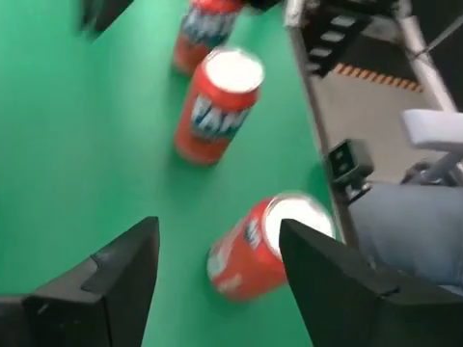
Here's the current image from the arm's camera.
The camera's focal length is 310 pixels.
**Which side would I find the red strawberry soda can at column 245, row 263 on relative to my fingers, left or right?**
Right

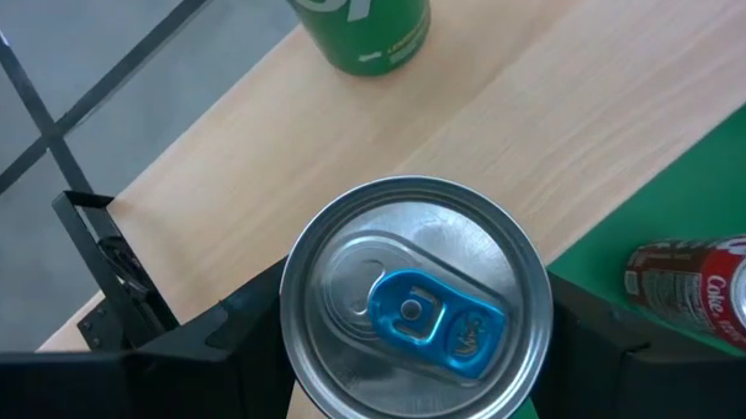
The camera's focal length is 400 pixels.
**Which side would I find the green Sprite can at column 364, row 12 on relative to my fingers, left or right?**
Left

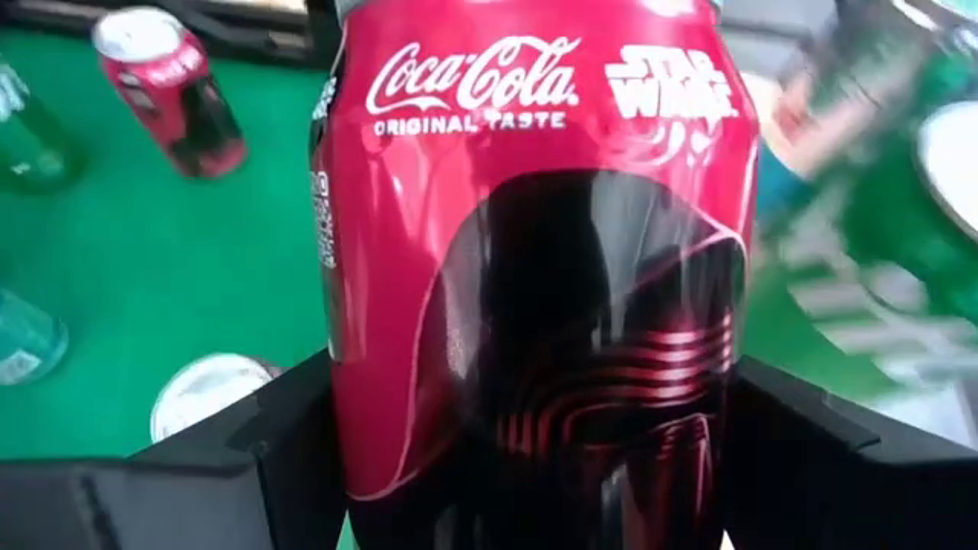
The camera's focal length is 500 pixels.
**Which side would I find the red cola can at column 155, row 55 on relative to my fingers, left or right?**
Left

